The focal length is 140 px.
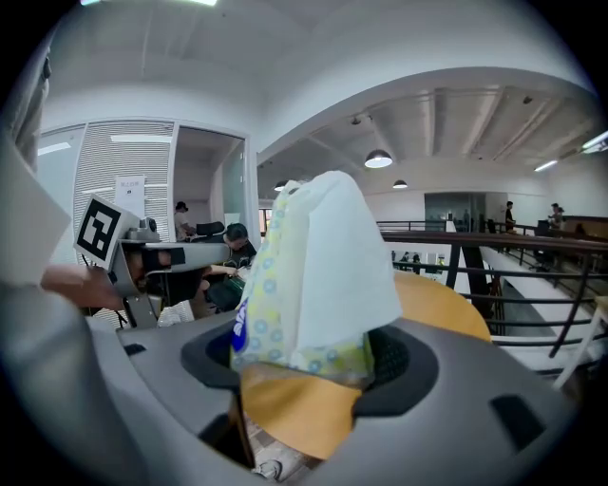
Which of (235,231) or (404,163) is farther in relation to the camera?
(404,163)

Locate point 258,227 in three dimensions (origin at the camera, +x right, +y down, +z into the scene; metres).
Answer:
(-0.588, -0.182, 1.740)

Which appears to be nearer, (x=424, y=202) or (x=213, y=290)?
(x=213, y=290)

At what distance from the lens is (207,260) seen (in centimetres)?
14.1

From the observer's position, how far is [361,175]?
5.02 m

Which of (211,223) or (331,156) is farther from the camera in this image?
(331,156)

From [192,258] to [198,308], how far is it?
1.66 metres

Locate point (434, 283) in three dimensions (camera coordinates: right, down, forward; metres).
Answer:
(0.621, 0.201, 0.537)

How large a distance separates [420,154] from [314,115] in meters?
4.59

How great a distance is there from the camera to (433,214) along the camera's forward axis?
365.4 cm

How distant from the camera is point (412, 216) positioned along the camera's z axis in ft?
13.63

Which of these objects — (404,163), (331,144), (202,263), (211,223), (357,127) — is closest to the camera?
(202,263)

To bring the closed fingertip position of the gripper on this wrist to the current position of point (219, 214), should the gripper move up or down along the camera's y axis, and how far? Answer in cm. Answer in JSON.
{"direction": "up", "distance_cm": 39.6}

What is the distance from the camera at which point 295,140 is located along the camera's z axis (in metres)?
1.40

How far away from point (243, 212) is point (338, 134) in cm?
299.3

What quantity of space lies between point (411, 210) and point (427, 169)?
143.7 centimetres

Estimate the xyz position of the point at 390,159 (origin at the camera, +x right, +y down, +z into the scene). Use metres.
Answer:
(1.361, -1.312, 1.907)

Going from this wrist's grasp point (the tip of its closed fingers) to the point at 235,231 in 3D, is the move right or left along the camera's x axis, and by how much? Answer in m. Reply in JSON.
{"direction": "left", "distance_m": 0.590}

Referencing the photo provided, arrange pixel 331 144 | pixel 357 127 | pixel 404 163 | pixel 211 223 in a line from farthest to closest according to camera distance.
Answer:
pixel 404 163
pixel 331 144
pixel 357 127
pixel 211 223

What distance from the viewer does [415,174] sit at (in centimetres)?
372.4

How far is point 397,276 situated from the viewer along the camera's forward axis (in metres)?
0.68

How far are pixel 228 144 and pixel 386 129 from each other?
3.44 metres

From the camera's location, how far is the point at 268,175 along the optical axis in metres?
4.22

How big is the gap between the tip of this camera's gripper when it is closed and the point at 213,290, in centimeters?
125.7

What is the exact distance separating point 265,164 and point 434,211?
5.53 metres

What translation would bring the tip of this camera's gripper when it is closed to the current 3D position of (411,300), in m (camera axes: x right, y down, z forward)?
(0.409, 0.170, 0.341)

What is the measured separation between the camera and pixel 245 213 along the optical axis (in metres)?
1.66
